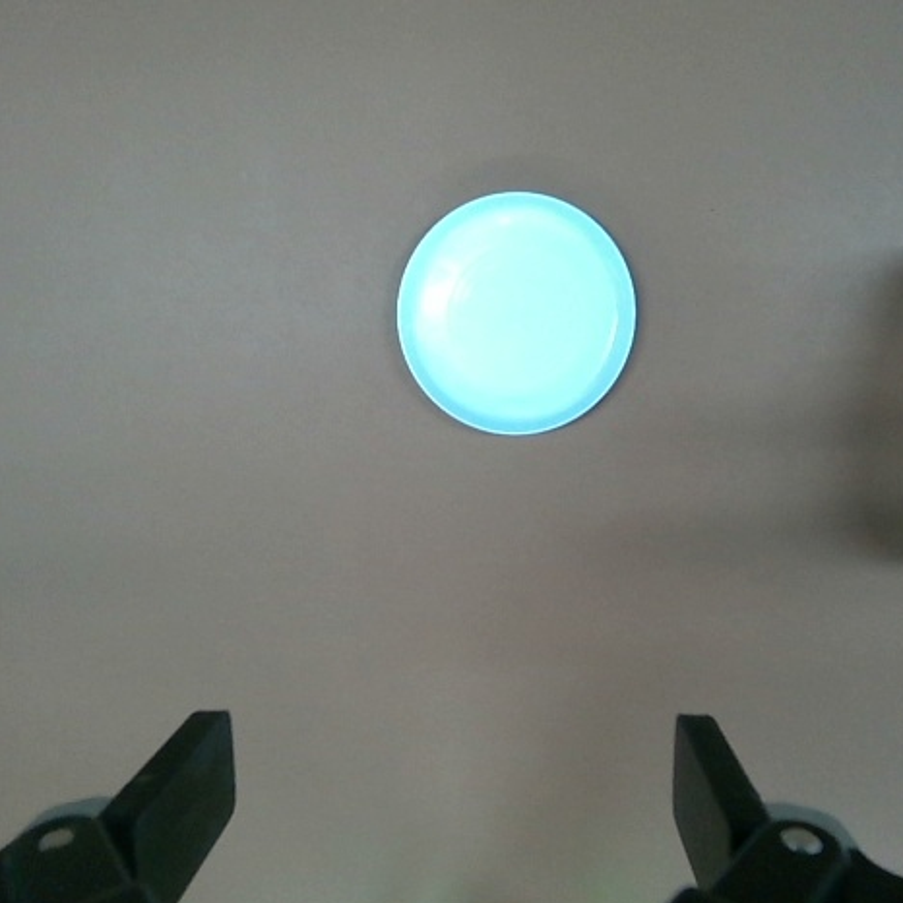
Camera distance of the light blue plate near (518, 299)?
59.4 cm

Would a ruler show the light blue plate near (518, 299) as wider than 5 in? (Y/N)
Y

